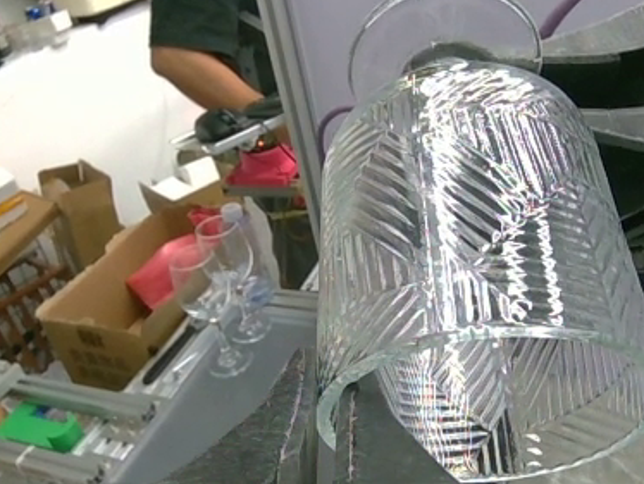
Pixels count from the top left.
Of point (109, 181) and point (620, 176), which has the smaller depth?
That's point (620, 176).
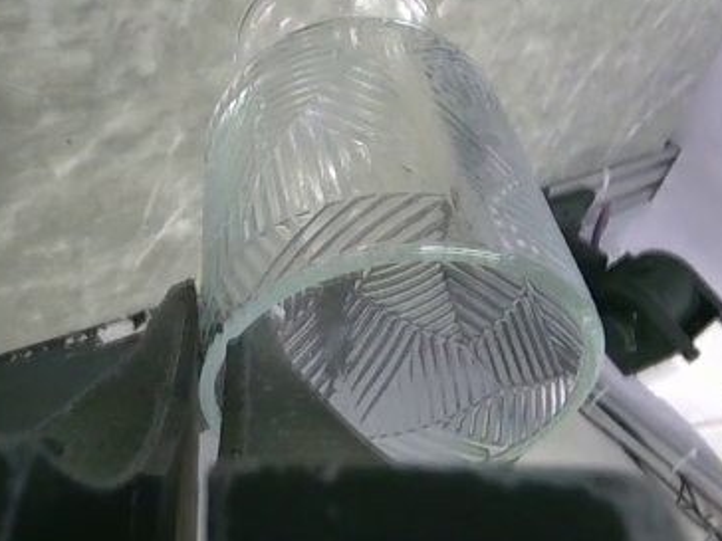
Of point (691, 512) and point (18, 74), which has the smaller depth?
That's point (18, 74).
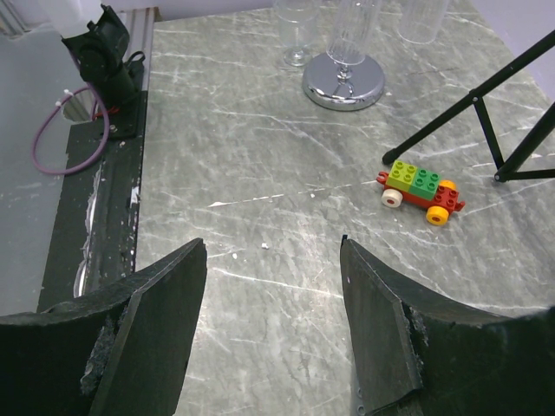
Of point (393, 293) and point (532, 289), which has the smaller depth?
That's point (393, 293).
